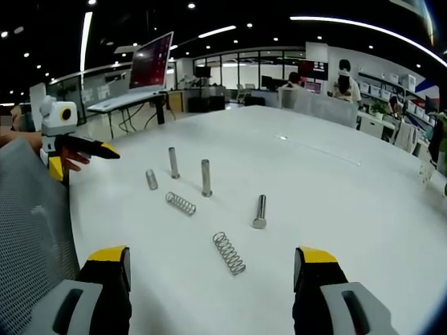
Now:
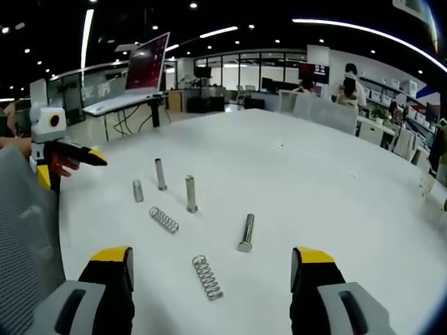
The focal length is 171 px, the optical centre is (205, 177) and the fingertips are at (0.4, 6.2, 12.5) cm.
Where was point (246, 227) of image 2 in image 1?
[259, 206]
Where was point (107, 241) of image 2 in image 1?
[121, 230]
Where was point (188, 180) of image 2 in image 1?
[204, 163]
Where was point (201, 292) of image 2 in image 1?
[221, 269]
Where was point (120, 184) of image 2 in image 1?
[132, 175]
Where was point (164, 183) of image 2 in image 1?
[177, 172]
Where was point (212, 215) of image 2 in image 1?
[226, 198]
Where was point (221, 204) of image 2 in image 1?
[234, 188]
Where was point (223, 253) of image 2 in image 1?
[240, 230]
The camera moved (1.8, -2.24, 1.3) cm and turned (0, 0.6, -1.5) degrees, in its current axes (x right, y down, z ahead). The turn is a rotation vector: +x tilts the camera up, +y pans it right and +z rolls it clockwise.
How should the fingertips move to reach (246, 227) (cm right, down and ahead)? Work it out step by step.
Same point in image 1: (259, 206)
Lens distortion: small
Without the rotation = (259, 206) rotated by (0, -0.6, 1.5) degrees = (256, 207)
Disparity in y = 207 − 227 = -20 px
Pixels from centre = 207 − 177 = 30 px
Depth = (focal length × move down − pixels from centre × move ahead) ÷ disparity = (171 × (-2.24) − 30 × 1.3) ÷ (-20) = (-383.04 − 39) ÷ (-20) = -422.04 ÷ (-20) = 21.1 cm
Right of the camera ≈ 5.3 cm
Down from the camera ≈ 6.6 cm
From the fingertips = (right, down, depth) − fingertips = (5.3, 6.6, 21.1) − (0.4, 6.2, 12.5) = (4.9, 0.4, 8.6) cm
Between the fingers? no
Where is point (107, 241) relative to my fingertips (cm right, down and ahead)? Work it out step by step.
Same point in image 1: (121, 230)
Lens distortion: too large to triangulate
Depth ≈ 19.4 cm
Right of the camera ≈ -13.6 cm
Down from the camera ≈ 8.9 cm
From the fingertips = (right, down, depth) − fingertips = (-13.6, 8.9, 19.4) − (0.4, 6.2, 12.5) = (-14.0, 2.7, 6.9) cm
Between the fingers? no
